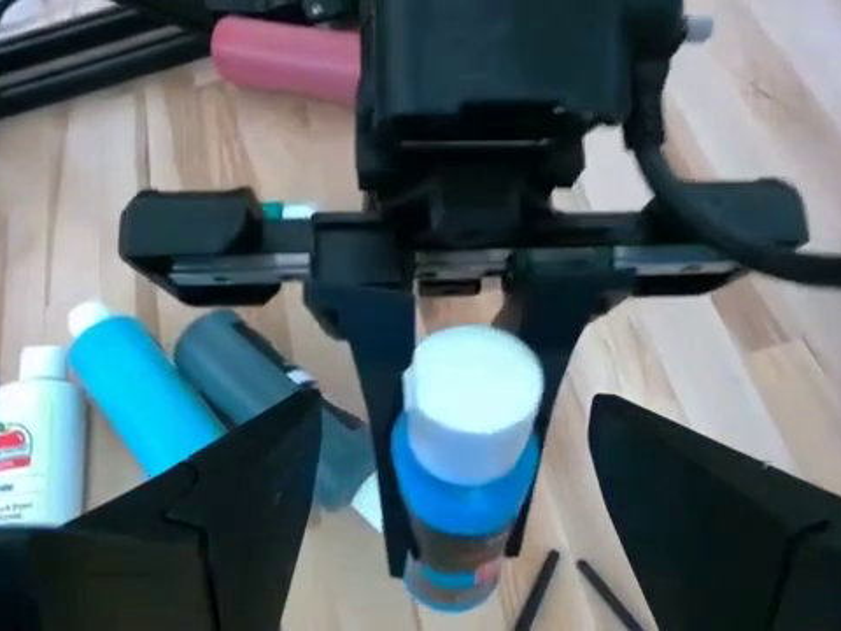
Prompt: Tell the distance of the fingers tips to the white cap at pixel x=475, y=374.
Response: Approximately 9 mm.

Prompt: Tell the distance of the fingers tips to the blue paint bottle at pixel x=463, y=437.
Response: Approximately 6 mm.

